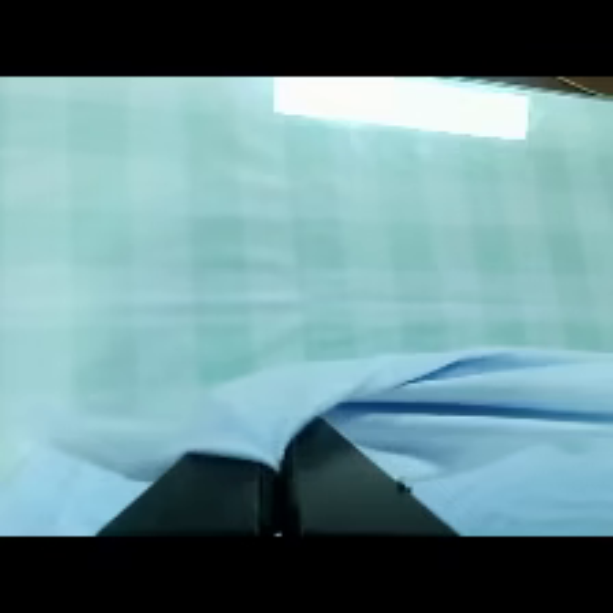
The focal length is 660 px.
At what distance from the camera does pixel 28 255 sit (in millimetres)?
401

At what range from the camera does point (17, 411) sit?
37.8 centimetres

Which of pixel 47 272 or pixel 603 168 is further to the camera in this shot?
pixel 603 168

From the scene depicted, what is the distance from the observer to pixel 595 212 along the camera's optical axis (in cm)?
56.6

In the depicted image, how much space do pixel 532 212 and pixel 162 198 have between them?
304 millimetres

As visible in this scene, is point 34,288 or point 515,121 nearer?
point 34,288

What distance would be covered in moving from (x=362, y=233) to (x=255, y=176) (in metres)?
0.09

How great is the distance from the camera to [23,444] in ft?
1.23

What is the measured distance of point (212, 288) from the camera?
439 mm

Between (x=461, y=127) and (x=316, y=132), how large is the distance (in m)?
0.13

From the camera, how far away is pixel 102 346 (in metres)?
0.41

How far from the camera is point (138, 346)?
412mm

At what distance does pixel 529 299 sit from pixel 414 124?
0.546ft

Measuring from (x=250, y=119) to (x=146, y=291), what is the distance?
0.15m

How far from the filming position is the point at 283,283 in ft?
1.50

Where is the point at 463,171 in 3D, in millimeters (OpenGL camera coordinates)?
(143, 118, -528)

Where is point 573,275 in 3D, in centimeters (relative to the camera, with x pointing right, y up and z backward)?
(23.7, 3.5, -54.3)

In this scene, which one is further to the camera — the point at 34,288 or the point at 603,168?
the point at 603,168

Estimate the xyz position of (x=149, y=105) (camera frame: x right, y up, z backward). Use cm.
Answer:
(-9.3, 14.5, -45.0)

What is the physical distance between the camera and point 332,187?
19.14 inches

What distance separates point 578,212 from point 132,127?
37.4 cm
